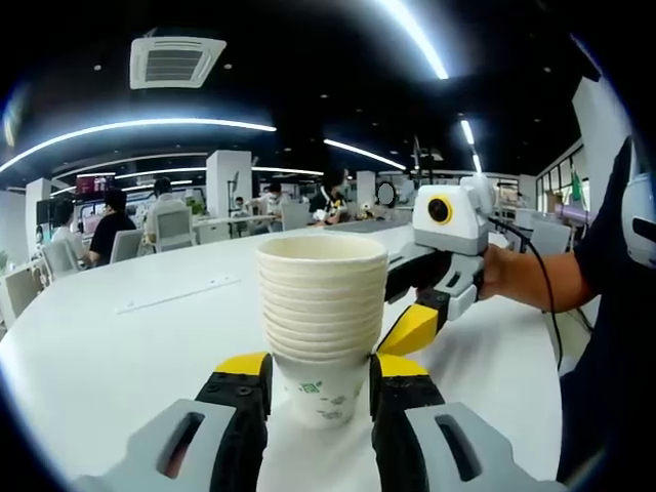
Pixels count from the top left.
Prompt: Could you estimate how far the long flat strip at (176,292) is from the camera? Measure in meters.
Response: 0.371 m

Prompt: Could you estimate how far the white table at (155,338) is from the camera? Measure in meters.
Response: 0.214 m

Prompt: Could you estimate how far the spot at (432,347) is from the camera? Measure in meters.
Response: 0.212 m

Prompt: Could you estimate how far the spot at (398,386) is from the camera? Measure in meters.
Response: 0.074 m

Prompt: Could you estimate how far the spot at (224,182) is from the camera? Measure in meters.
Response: 5.110 m

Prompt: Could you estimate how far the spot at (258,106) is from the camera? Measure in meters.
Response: 2.864 m

